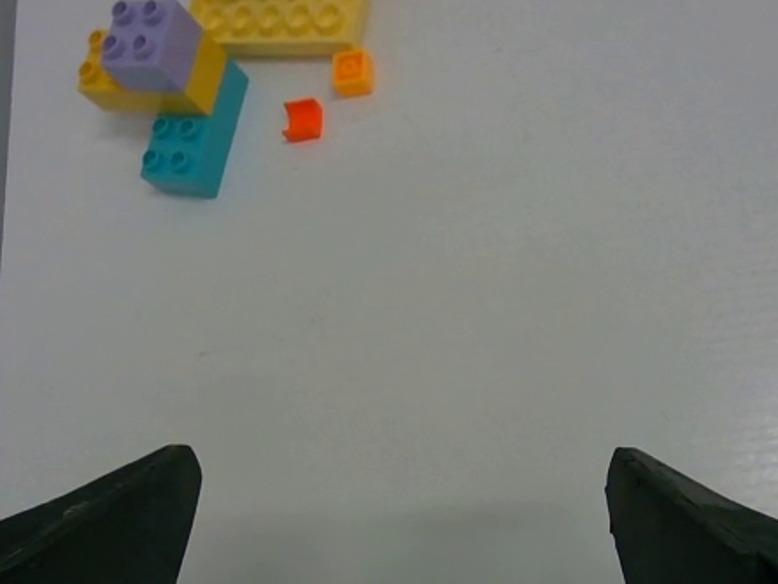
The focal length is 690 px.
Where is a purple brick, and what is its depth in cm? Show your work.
Location: (149, 48)
Endpoints: (104, 45), (197, 45)
Span in pixels = 197 - 104 = 93 px
Real span: about 3.8 cm
Depth = focal length * real span / span in pixels = 690 * 3.8 / 93 = 28.2 cm
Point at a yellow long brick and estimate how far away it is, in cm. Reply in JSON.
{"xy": [318, 18], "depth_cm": 31.6}
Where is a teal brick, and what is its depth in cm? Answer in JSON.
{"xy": [188, 148], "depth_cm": 31.4}
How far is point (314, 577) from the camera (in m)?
0.278
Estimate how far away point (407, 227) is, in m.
0.293
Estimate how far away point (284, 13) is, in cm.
32.6
